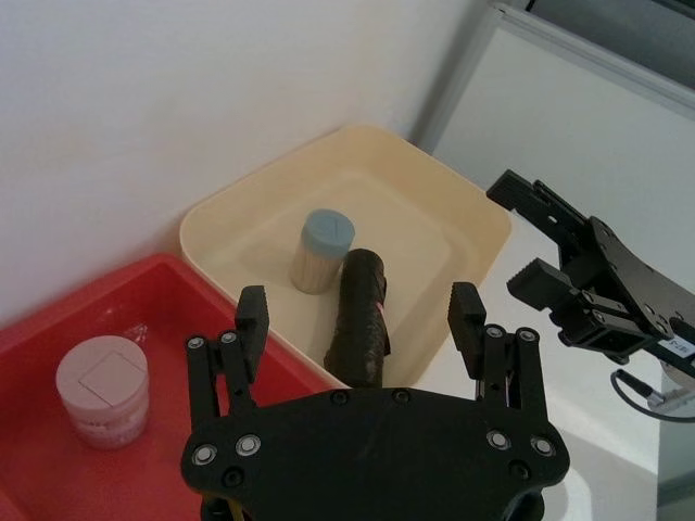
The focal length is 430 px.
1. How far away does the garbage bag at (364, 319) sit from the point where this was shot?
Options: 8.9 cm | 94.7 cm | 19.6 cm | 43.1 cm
43.1 cm
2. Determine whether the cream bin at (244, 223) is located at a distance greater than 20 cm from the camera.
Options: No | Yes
Yes
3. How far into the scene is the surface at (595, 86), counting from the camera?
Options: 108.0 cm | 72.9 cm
72.9 cm
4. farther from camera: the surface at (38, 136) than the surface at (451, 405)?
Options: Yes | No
Yes
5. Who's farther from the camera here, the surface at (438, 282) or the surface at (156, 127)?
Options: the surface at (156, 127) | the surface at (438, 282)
the surface at (438, 282)
